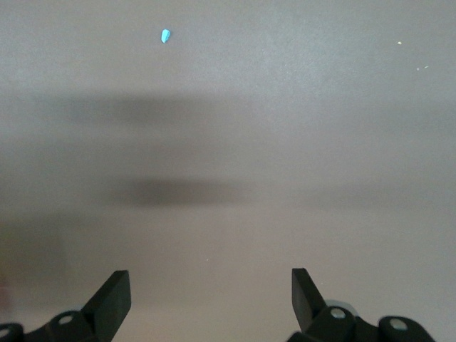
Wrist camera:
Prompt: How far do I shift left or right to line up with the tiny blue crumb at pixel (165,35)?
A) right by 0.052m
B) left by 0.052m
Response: B)

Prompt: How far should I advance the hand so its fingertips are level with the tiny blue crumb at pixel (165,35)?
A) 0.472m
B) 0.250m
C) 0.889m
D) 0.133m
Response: D)

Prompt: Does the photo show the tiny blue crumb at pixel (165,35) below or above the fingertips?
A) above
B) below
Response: A)

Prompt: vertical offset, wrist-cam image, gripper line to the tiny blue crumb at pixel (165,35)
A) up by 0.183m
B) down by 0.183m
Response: A)

